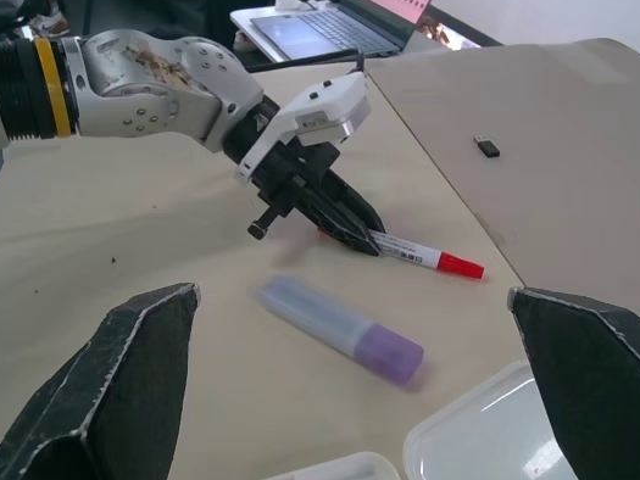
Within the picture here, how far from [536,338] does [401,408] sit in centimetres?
19.4

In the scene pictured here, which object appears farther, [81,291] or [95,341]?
[81,291]

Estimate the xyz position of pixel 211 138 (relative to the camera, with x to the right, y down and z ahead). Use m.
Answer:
(-0.077, -0.073, 0.345)

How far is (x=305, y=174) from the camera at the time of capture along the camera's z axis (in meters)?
0.333

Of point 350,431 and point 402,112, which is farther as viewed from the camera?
point 402,112

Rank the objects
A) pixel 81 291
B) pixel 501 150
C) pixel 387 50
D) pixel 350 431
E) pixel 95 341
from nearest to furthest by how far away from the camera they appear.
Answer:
1. pixel 95 341
2. pixel 350 431
3. pixel 81 291
4. pixel 501 150
5. pixel 387 50

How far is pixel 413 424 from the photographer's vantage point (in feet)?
0.858

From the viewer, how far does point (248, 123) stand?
340 mm

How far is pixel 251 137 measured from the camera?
341mm

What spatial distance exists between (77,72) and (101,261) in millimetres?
132

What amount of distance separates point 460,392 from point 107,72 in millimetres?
282

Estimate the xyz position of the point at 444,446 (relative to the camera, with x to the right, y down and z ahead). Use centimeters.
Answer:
(6.5, 10.9, 25.0)

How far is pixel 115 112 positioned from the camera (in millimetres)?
295

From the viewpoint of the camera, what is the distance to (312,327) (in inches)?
12.07

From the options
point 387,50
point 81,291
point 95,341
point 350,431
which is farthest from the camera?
point 387,50

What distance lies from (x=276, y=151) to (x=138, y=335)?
0.266 meters

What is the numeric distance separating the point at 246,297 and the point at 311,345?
0.059m

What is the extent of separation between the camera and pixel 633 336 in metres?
0.070

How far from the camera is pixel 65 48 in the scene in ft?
0.936

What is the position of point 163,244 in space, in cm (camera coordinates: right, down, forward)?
(-11.8, 0.3, 36.4)

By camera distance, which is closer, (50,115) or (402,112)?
(50,115)

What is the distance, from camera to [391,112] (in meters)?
0.525

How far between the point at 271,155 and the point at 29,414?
279 millimetres
